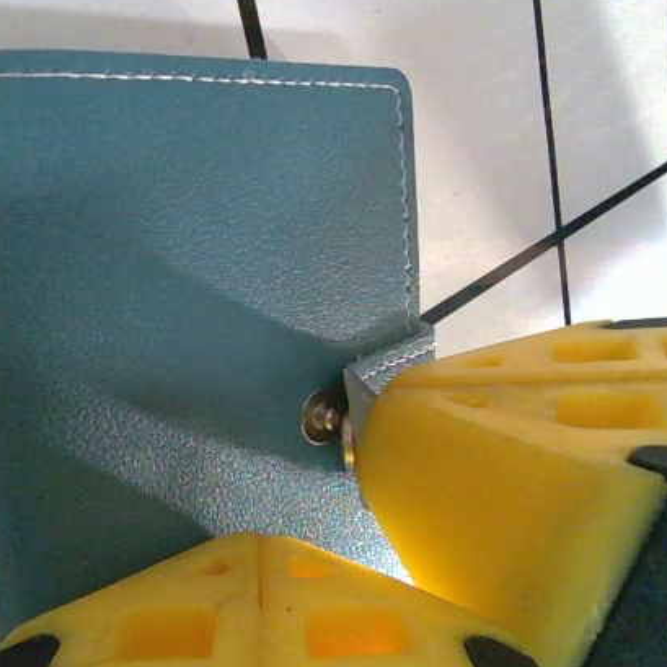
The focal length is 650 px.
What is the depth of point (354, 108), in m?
0.097
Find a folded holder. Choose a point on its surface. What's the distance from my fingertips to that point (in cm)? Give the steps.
Where the fingertips would meet: pixel (251, 568), depth: about 9.4 cm
Folded holder: pixel (149, 265), depth: about 8.0 cm
Ahead = object depth - fingertip depth = 8.0 - 9.4 = -1.4 cm
Right of the fingertips: about -1.3 cm
Down from the fingertips: about -4.3 cm
Straight-line distance = sqrt(ahead^2 + right^2 + down^2) = sqrt((-1.4)^2 + (-1.3)^2 + (-4.3)^2) = 4.7 cm
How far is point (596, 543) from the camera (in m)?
0.059
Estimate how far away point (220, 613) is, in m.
0.069
